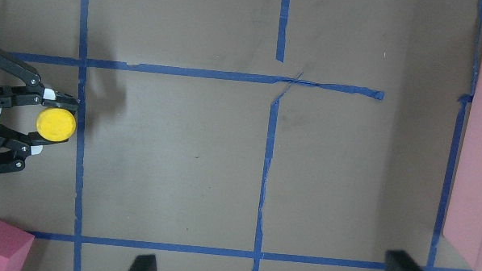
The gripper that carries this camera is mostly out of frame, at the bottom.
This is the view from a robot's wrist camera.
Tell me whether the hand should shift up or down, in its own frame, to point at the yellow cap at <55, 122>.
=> It's up.
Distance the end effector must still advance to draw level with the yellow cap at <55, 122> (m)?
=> Looks like 0.241 meters.
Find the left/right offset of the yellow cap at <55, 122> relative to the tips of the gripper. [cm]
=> 21.1 centimeters left or so.
